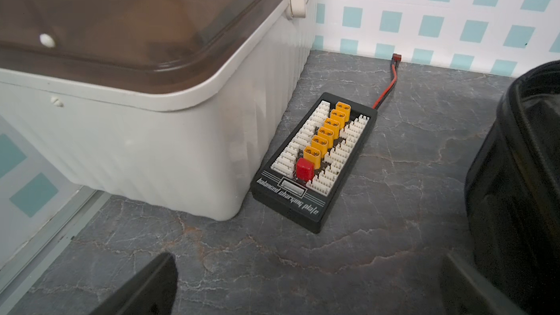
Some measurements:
(1) Determine how far the end effector tips are from the black charging plate at pixel 313,162.
Solution: 0.139 m.
